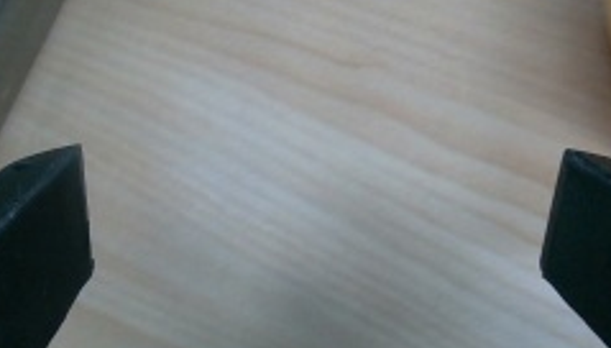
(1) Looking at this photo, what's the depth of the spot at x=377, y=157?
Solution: Approximately 7.3in.
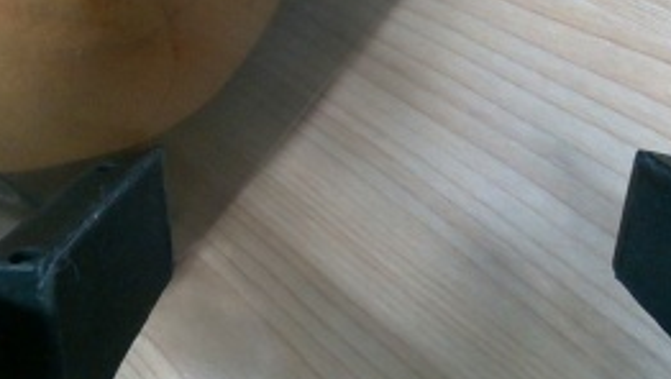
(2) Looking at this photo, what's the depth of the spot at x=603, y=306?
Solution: Approximately 4.7in.
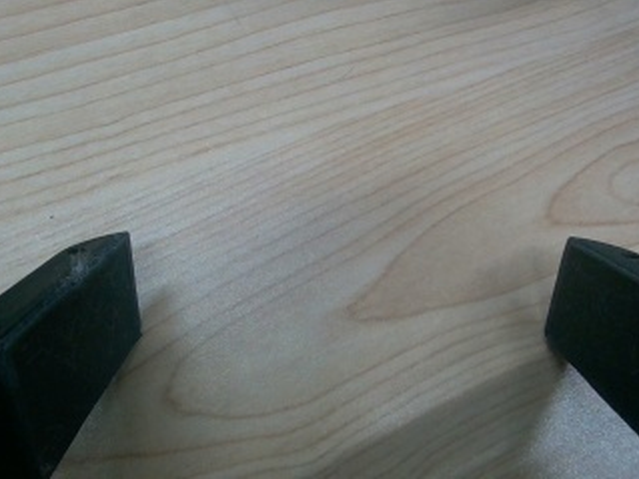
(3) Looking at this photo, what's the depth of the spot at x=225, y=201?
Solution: Approximately 4.4in.
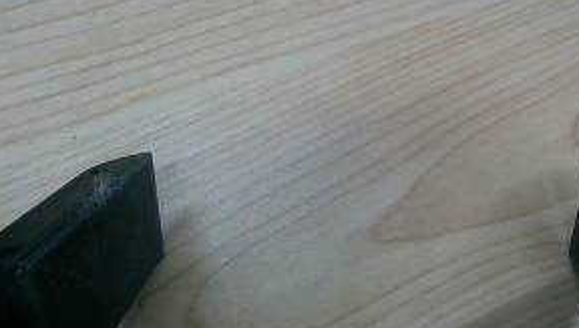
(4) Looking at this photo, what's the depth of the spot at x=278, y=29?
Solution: Approximately 4.9in.
